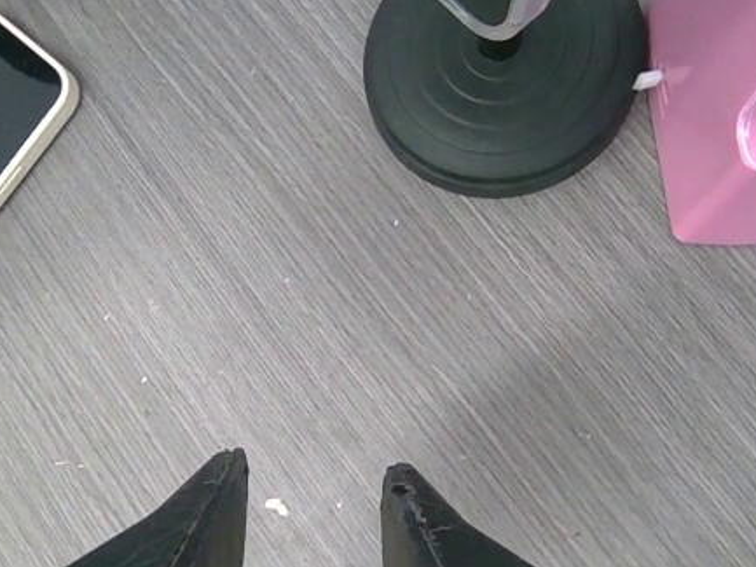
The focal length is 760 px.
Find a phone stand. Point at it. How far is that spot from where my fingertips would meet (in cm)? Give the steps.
Where the fingertips would meet: at (309, 475), depth: about 14.9 cm
Phone stand: at (498, 72), depth: about 29.8 cm
Forward = object depth - fingertip depth = 29.8 - 14.9 = 14.9 cm
Right of the fingertips: about 7.2 cm
Down from the fingertips: about -14.3 cm
Distance = sqrt(forward^2 + right^2 + down^2) = sqrt(14.9^2 + 7.2^2 + (-14.3)^2) = 21.9 cm
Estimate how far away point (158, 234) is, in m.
0.345
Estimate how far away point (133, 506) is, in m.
0.340
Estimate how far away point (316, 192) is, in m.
0.331
